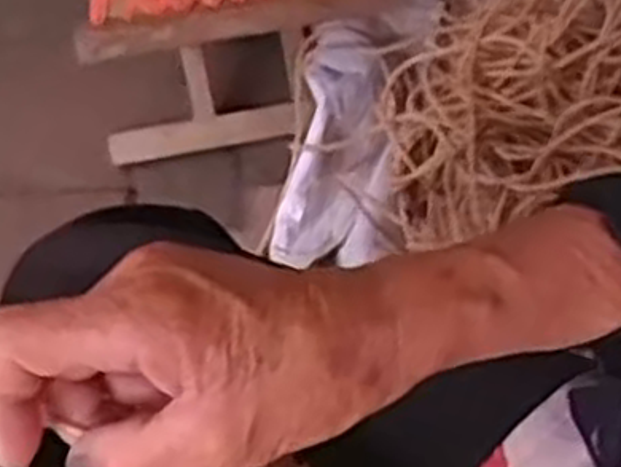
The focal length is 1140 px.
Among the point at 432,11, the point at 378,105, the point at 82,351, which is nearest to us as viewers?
the point at 82,351

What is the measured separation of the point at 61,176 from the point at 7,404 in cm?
84.7

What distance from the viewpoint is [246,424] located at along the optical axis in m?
0.341

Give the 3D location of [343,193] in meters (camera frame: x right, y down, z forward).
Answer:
(0.032, -0.038, 1.090)

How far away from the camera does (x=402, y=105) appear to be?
1.134 meters

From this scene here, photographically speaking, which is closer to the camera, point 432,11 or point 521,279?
point 521,279

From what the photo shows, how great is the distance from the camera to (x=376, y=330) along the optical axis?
35.0 centimetres

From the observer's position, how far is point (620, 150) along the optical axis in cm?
98.8

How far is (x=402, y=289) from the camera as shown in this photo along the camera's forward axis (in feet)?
1.196

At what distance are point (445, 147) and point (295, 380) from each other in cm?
69.1

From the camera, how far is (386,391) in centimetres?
35.5

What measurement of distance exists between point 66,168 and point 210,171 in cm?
14.2

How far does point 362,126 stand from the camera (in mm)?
1107

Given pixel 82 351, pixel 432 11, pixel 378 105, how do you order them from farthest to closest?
pixel 432 11, pixel 378 105, pixel 82 351

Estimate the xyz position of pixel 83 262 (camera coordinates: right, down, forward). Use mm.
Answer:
(-100, 13, 520)

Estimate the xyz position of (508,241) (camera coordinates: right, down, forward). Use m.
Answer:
(0.066, 0.003, 0.378)

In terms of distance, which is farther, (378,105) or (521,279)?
(378,105)

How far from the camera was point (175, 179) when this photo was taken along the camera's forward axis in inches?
46.31

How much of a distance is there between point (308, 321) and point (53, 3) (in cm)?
104.4

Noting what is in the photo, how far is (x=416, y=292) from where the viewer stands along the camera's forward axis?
1.195 feet

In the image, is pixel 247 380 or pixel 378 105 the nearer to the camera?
pixel 247 380

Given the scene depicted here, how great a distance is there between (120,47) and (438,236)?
1.130ft

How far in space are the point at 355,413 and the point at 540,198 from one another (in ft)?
2.242
